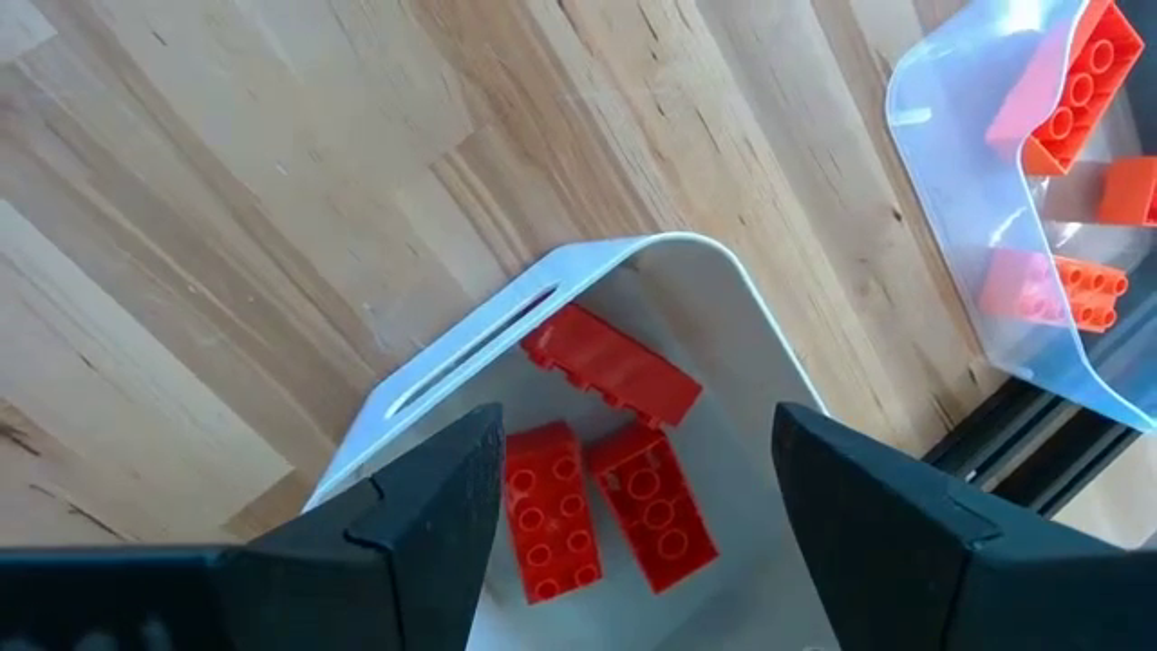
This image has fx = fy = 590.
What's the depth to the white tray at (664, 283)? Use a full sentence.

The depth of the white tray at (664, 283) is 8.9in.

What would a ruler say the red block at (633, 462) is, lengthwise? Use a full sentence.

Measured along its longest side, the red block at (633, 462) is about 2.7in.

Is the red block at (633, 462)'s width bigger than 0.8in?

Yes.

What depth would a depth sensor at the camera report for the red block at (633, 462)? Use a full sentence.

Measured from the camera, the red block at (633, 462) is 9.1in away.

